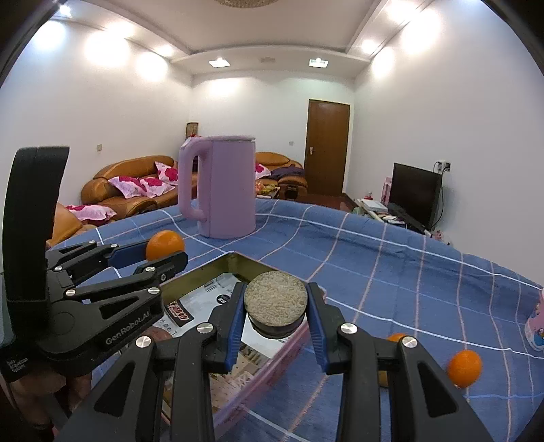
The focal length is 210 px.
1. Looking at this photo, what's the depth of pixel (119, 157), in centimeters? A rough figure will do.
224 cm
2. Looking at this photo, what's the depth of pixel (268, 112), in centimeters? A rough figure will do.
379 cm
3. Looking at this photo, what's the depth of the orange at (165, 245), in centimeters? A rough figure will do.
16 cm
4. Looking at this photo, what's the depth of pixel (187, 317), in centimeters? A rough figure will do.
22 cm
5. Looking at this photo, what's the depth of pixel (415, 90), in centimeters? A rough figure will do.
139 cm
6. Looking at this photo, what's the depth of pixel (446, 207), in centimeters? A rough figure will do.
118 cm
